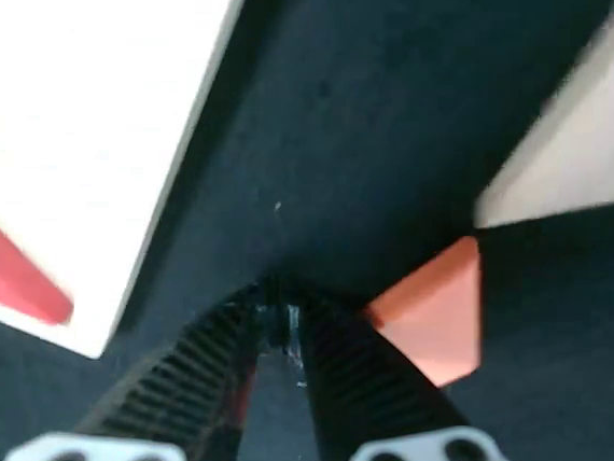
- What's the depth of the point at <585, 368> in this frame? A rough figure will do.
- approximately 11 centimetres
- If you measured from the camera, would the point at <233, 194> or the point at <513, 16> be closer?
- the point at <513, 16>
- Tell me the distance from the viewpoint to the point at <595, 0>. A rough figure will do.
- approximately 6 centimetres
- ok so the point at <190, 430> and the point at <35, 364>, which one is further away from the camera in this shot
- the point at <35, 364>
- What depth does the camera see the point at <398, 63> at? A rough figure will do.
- approximately 7 centimetres
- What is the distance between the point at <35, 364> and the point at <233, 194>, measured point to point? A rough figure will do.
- approximately 12 centimetres
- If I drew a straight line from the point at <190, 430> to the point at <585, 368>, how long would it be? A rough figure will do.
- approximately 9 centimetres
